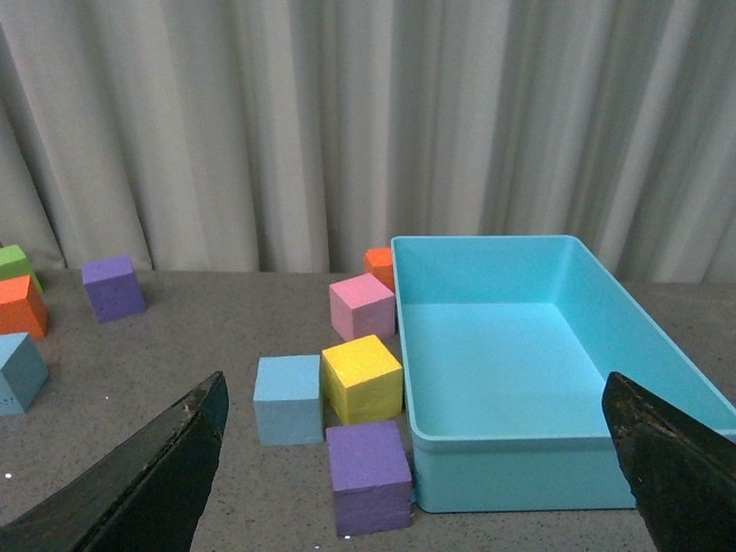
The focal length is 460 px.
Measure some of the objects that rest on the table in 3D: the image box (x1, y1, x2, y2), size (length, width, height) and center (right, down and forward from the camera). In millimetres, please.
purple cube: [327, 420, 412, 536]; [59, 58, 59]; [0, 165, 366] mm

